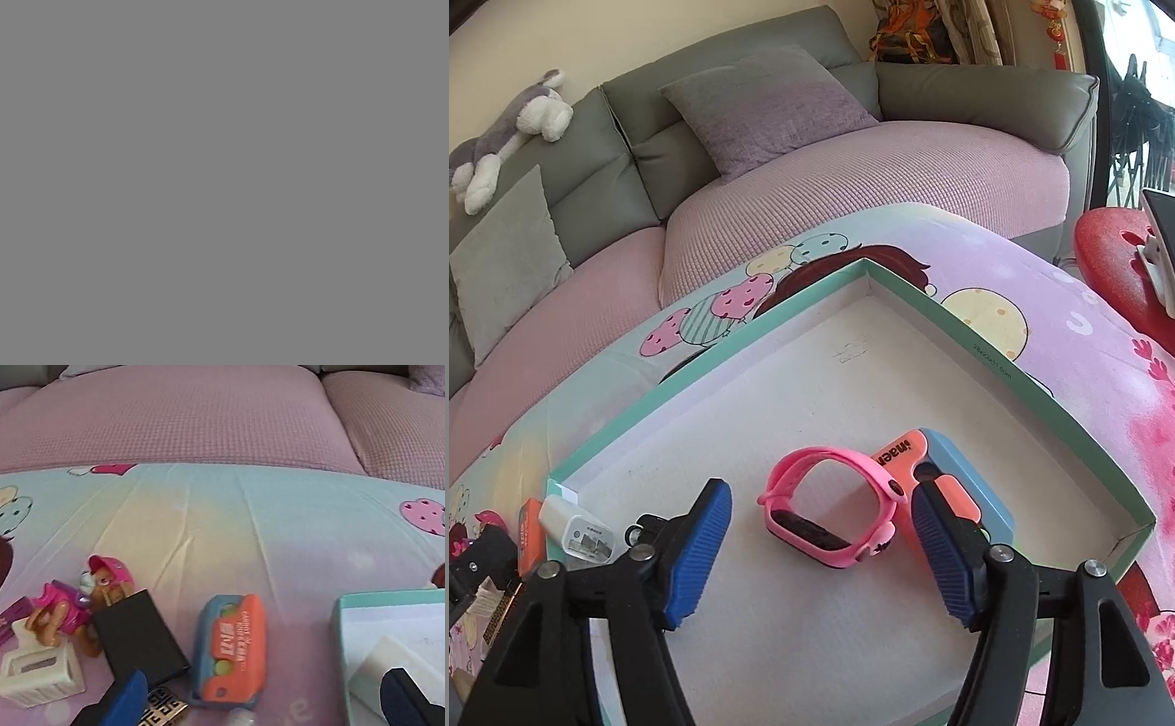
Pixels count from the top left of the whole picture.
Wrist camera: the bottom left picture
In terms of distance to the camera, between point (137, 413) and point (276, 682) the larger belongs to point (137, 413).
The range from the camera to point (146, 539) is two hundred sixty-four millimetres.
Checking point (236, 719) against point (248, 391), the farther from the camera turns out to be point (248, 391).
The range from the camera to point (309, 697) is one hundred seventy-two millimetres.
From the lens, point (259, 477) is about three hundred twenty-two millimetres away.
